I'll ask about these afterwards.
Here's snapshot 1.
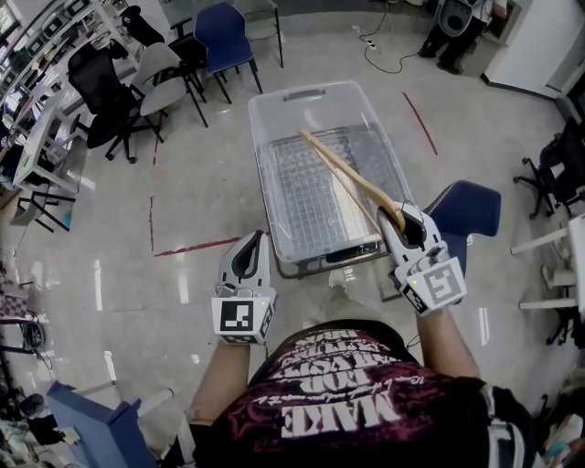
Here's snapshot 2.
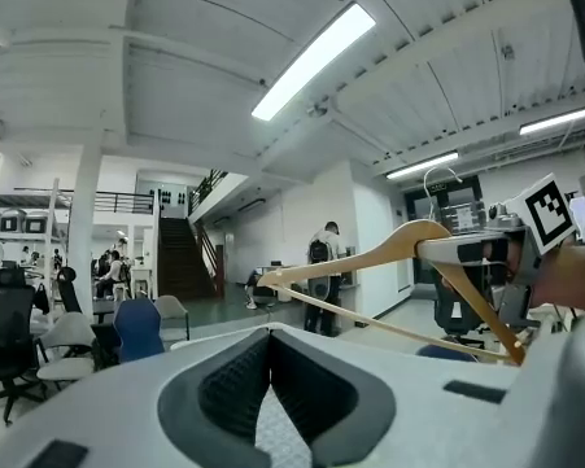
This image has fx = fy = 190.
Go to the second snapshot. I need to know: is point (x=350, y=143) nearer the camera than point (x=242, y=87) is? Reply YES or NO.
NO

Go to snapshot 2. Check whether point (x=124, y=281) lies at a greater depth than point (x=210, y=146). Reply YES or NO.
YES

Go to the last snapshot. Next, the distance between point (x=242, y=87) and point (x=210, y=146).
1.17 m

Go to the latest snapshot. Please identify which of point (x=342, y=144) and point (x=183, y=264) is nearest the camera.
point (x=342, y=144)

